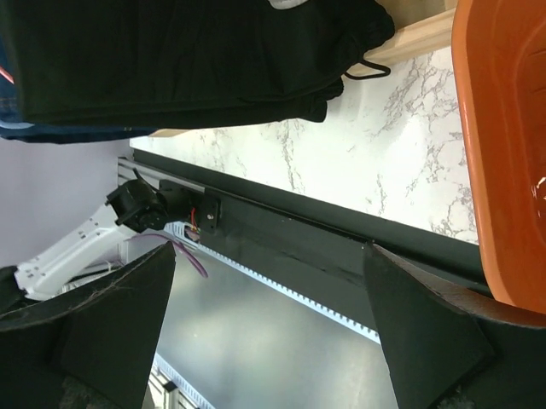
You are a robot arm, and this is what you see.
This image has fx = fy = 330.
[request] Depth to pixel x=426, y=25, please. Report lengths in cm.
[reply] Roughly 32.1 cm.
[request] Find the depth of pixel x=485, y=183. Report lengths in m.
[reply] I'd estimate 0.202 m.
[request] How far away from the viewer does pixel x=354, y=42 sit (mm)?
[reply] Looks like 327 mm.
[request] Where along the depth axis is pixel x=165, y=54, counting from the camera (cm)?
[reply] Approximately 25.7 cm.
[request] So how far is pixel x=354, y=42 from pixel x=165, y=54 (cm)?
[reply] I'd say 18.4 cm.
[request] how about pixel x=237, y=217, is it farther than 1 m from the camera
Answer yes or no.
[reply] no
